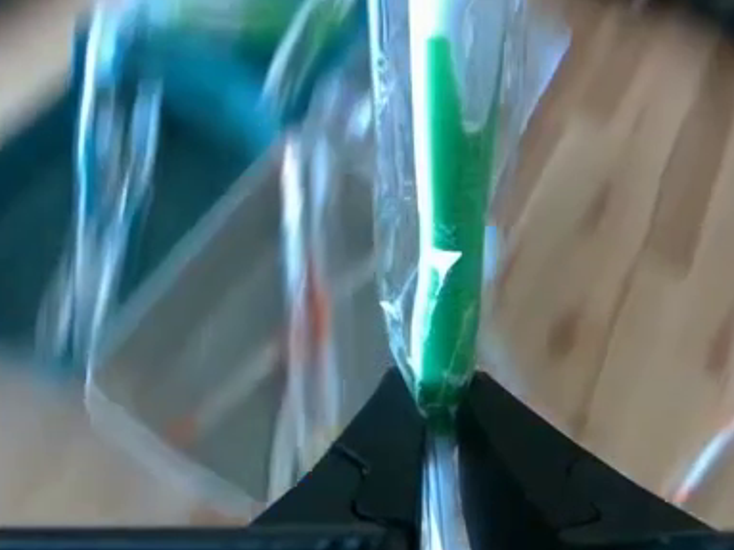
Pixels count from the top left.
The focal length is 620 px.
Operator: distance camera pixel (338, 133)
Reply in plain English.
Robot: I'd say 36.5 centimetres.
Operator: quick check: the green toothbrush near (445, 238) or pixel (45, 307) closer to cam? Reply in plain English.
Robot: The green toothbrush near (445, 238) is nearer the lens.
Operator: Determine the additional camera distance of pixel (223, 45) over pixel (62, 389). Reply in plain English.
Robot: Roughly 7.3 centimetres farther from the camera.
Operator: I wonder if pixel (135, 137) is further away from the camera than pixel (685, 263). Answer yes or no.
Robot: No.
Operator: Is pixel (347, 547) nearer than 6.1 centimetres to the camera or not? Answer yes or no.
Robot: Yes.
